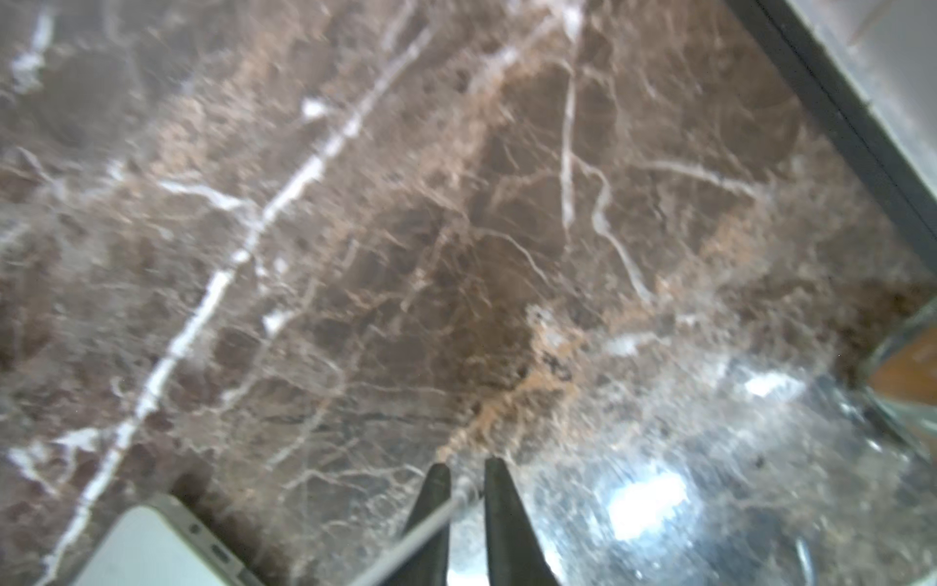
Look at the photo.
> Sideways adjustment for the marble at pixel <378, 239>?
left by 0.032m
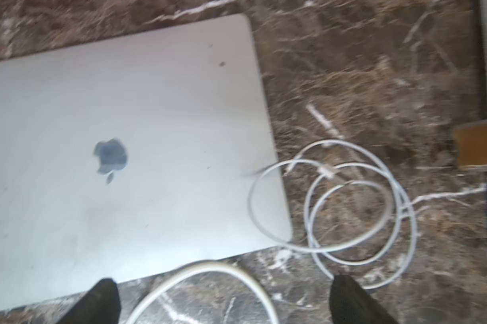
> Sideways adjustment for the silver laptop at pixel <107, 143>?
left by 0.111m
